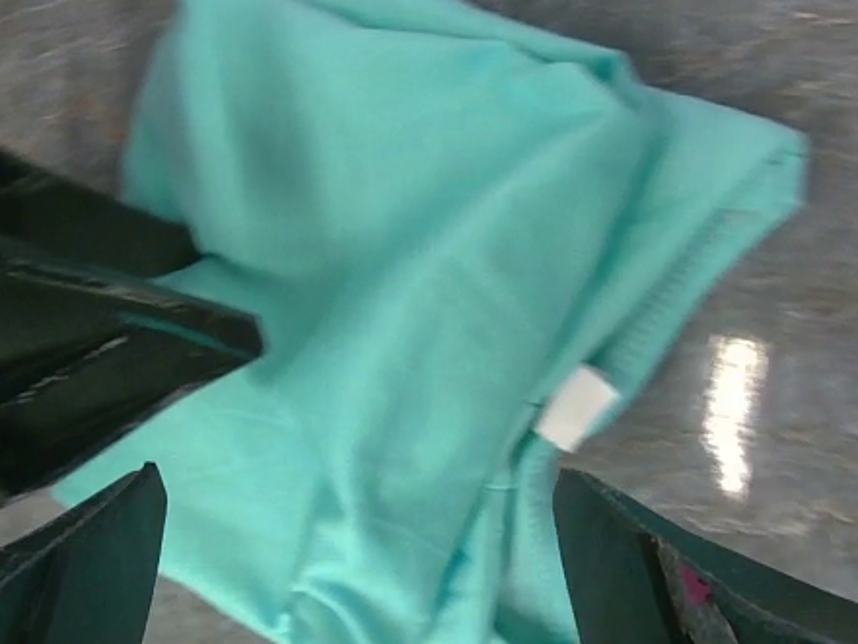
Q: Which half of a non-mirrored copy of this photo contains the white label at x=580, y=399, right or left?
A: right
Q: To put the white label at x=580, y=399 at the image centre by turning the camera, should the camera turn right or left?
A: right
